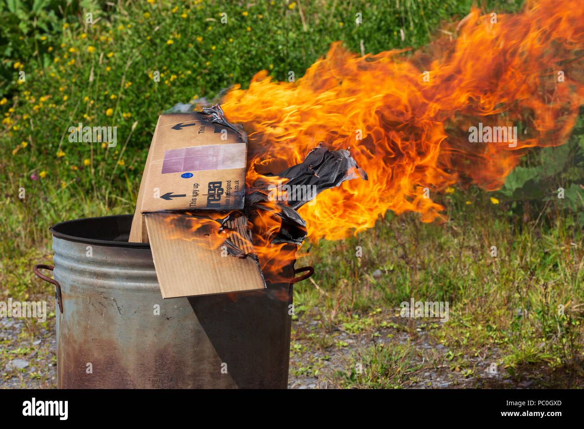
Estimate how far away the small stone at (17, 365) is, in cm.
411.7
